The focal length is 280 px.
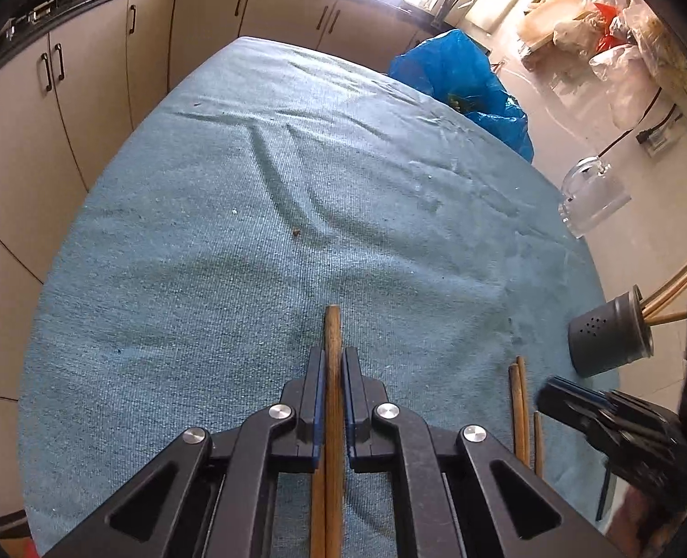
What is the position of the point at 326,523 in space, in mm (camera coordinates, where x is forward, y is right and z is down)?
(86, -6, 106)

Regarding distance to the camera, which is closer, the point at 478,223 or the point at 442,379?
the point at 442,379

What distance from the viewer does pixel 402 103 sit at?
29.5 centimetres

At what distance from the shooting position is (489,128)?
0.43 m

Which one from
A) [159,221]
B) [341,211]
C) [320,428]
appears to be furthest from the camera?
[341,211]

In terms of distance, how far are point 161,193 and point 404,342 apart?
161 millimetres

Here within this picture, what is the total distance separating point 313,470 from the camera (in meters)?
0.07

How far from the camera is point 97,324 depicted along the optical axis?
0.290ft

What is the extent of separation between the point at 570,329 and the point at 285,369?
0.31 metres

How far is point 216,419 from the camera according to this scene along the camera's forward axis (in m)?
0.10

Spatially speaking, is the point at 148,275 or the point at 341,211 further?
the point at 341,211

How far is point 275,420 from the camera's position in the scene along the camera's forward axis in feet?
0.24

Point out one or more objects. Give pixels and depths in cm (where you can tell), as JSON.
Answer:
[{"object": "wooden chopstick", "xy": [334, 344], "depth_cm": 12.8}, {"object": "glass mug", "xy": [594, 199]}, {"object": "dark holder", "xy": [609, 335]}, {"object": "blue-clothed tabletop", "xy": [246, 208], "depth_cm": 14.6}]

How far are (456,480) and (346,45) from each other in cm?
139.0

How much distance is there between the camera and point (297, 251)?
14.7cm

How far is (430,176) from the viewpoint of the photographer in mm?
234

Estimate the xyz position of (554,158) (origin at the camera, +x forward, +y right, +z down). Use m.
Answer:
(0.600, 0.633, -0.360)
